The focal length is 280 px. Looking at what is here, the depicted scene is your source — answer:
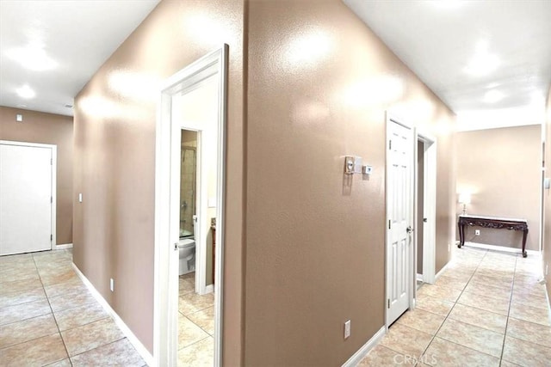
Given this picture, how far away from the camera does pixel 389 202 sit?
103 inches

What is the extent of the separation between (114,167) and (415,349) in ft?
10.3

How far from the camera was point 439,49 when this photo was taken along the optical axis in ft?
8.55

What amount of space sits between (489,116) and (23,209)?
8684mm

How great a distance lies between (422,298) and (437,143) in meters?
2.13

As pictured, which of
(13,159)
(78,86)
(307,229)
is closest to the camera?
(307,229)

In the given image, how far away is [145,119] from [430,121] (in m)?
3.46

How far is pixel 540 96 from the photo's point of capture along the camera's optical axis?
3.90 metres

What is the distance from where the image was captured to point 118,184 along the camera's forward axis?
2594mm

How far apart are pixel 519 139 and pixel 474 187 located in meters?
1.25

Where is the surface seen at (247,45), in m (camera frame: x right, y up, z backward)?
(-0.13, 0.65, -1.30)

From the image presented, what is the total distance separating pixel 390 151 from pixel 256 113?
1.74 meters

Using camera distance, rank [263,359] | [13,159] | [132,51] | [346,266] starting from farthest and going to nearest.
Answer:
[13,159], [132,51], [346,266], [263,359]

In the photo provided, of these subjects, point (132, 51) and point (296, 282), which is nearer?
point (296, 282)

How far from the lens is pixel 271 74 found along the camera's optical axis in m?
1.43

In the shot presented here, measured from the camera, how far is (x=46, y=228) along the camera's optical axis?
5309 millimetres

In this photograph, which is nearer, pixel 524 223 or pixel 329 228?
pixel 329 228

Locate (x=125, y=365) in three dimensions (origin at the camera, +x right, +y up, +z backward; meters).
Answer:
(-1.13, -1.38, -2.09)

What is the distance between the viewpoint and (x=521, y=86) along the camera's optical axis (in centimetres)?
354

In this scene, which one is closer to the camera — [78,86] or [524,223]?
[78,86]

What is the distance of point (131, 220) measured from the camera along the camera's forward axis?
2.36 metres

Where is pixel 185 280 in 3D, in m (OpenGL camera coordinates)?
(-1.24, -1.34, -3.83)

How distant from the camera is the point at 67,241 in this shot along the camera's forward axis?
18.4ft
